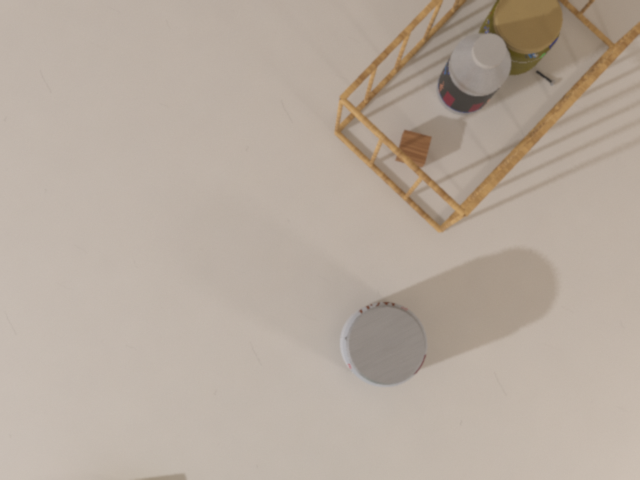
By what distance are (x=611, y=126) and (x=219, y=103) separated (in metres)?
0.42

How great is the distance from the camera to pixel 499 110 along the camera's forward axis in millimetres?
1170

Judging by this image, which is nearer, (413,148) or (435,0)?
(435,0)

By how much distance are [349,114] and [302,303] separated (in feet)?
0.67

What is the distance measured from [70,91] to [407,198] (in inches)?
14.73

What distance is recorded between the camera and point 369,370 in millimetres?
1044

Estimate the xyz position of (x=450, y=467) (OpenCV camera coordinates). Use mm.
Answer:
(136, 236, 1142)

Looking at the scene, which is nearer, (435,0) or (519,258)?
(435,0)

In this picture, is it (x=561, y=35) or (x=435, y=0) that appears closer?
(x=435, y=0)

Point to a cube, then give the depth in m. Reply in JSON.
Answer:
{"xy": [415, 147], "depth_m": 1.136}

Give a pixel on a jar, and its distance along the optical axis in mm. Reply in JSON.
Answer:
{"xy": [525, 29], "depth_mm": 1071}

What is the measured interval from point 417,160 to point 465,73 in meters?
0.13

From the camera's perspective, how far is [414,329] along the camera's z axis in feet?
3.44

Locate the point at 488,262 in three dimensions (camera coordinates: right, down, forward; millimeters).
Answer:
(177, 24, 1158)

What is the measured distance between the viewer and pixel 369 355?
1.04 m

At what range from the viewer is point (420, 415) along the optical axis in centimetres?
114.5

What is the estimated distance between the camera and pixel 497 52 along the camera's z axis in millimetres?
1003

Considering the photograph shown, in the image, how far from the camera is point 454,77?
1055 mm

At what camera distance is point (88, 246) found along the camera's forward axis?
3.786ft
